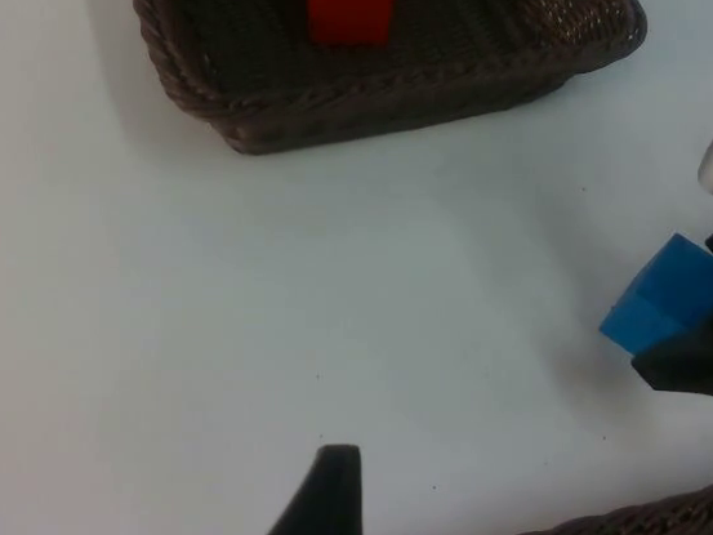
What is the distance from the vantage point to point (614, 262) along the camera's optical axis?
1.561ft

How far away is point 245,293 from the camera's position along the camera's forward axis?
1.430ft

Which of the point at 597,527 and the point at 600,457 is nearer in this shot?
the point at 597,527

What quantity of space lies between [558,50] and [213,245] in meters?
0.230

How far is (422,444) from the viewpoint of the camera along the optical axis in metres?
0.404

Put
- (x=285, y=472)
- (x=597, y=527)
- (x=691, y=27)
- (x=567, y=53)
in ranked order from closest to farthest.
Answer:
(x=597, y=527) → (x=285, y=472) → (x=567, y=53) → (x=691, y=27)

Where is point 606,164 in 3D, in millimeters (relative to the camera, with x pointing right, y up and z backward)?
(162, 67, -514)

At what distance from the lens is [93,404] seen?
0.395m

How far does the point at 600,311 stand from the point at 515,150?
12.1cm

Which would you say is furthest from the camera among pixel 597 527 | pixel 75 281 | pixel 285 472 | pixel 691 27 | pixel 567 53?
pixel 691 27

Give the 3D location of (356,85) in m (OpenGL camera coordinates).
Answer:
(0.000, 0.097, -0.426)

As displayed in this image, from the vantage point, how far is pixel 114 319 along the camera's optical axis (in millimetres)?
419

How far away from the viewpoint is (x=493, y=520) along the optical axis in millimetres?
389

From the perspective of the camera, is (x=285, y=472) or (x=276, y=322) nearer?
(x=285, y=472)

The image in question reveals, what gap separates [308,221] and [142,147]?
0.358 ft

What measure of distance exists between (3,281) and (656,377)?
338mm

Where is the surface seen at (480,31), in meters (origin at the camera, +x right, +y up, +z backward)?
(0.084, 0.161, -0.542)

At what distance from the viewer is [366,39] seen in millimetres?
507

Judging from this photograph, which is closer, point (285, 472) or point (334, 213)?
point (285, 472)

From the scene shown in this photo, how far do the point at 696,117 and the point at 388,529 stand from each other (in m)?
0.356

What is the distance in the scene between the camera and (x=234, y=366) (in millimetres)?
413

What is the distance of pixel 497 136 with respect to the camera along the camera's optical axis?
1.688 ft

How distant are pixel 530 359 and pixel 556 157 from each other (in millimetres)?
147
